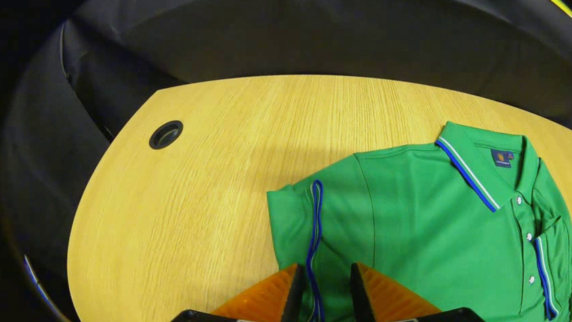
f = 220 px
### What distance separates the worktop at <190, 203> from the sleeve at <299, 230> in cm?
10.2

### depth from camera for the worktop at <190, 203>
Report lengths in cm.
17.7

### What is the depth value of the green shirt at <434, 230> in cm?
12.3

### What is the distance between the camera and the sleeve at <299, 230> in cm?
14.5

